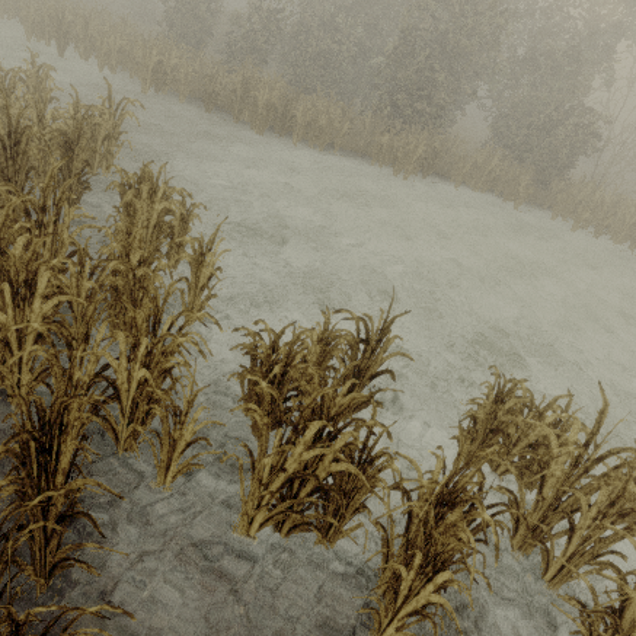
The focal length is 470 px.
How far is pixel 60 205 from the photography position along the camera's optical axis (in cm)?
464

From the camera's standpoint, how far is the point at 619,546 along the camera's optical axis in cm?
560

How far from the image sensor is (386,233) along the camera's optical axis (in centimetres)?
1218

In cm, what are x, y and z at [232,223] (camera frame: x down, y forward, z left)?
(-203, 969, 182)

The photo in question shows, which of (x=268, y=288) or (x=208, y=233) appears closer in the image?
(x=268, y=288)

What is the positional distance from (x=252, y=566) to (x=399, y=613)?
4.03 feet

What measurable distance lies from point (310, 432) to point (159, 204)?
4.55 meters

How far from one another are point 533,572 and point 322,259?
636cm

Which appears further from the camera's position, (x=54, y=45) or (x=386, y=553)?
(x=54, y=45)

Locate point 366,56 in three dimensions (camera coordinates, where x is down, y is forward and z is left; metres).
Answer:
(-13.13, 22.37, -2.39)

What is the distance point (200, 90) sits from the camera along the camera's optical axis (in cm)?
1923

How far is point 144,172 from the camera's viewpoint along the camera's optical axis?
630 centimetres

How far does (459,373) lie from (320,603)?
4.52m

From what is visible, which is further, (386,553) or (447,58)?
(447,58)

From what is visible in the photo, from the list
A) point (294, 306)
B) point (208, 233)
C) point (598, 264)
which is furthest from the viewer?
point (598, 264)

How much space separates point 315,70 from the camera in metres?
21.8

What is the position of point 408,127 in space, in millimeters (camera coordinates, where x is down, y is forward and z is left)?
(-7812, 18493, -3663)

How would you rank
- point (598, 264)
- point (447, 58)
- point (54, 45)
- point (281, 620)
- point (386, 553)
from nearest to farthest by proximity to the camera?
1. point (281, 620)
2. point (386, 553)
3. point (598, 264)
4. point (447, 58)
5. point (54, 45)

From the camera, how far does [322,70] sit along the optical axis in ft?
74.9

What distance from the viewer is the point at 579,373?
893cm

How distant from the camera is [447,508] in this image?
3560mm

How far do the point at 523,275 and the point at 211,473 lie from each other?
10.8 meters

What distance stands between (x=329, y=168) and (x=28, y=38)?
1469 cm
